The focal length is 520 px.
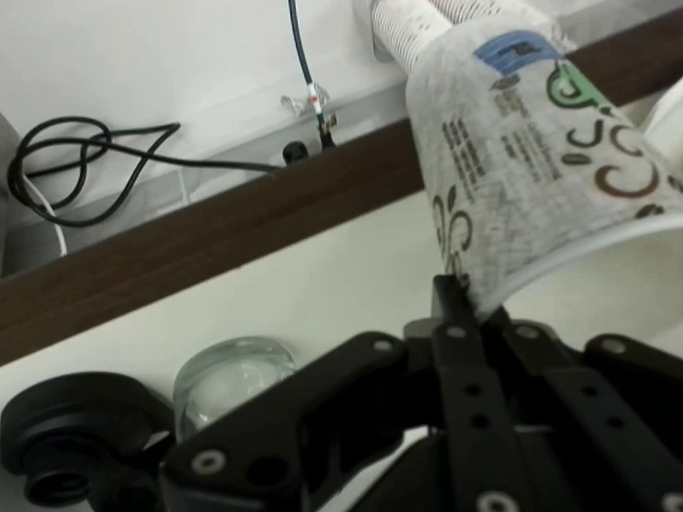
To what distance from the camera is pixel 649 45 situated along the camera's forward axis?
0.952 ft

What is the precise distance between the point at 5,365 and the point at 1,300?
4.0cm

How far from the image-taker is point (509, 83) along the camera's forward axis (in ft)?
0.557

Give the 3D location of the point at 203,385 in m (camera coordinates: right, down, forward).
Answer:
(-0.076, 0.072, 0.291)

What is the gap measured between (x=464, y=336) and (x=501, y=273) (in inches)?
0.93

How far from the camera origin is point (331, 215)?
0.262 meters

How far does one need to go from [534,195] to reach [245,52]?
81.3cm

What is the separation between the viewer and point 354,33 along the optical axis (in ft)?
2.953

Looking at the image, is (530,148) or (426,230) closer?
(530,148)

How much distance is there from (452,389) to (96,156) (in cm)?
89.4

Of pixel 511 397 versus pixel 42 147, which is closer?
pixel 511 397

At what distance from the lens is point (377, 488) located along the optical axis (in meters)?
0.083

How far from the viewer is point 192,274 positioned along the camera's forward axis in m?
0.256

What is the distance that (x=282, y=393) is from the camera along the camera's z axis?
4.07 inches

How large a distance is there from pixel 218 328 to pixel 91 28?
67.3 cm

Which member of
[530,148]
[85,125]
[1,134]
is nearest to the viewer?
[530,148]

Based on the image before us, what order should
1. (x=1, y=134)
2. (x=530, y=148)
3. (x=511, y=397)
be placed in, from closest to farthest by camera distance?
(x=511, y=397)
(x=530, y=148)
(x=1, y=134)

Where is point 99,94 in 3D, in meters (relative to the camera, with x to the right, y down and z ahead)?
(-0.377, -0.251, 0.832)

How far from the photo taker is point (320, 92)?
719mm

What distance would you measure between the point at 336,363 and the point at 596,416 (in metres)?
0.052

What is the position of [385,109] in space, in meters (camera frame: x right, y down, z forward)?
(0.074, -0.242, 0.856)

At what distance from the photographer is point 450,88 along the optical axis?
185 mm

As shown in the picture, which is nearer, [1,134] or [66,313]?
[66,313]
